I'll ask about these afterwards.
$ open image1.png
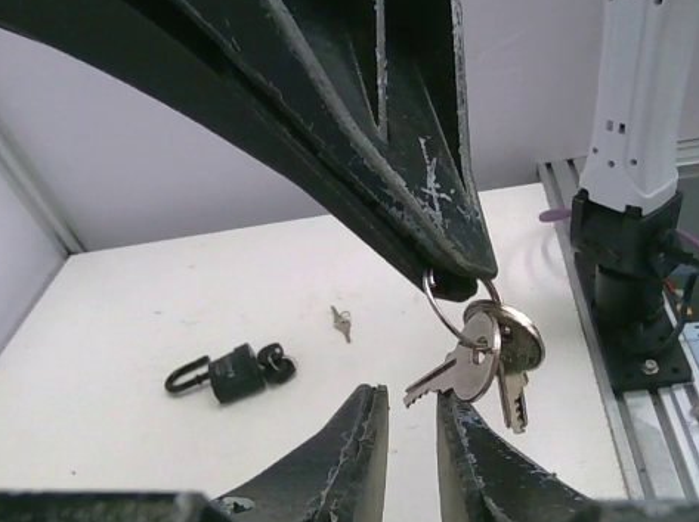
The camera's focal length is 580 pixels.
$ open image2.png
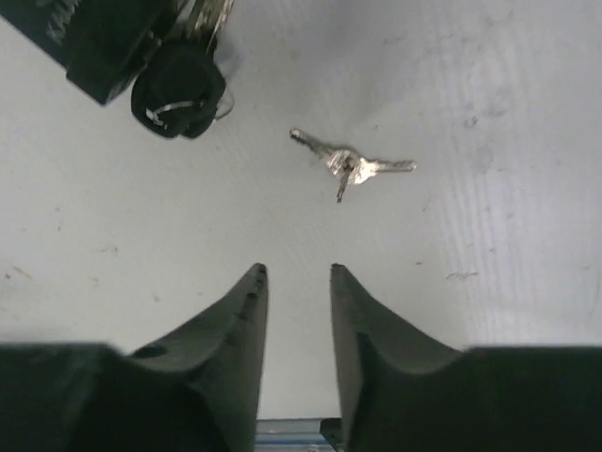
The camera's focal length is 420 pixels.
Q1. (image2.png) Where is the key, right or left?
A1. left

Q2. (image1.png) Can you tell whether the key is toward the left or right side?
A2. right

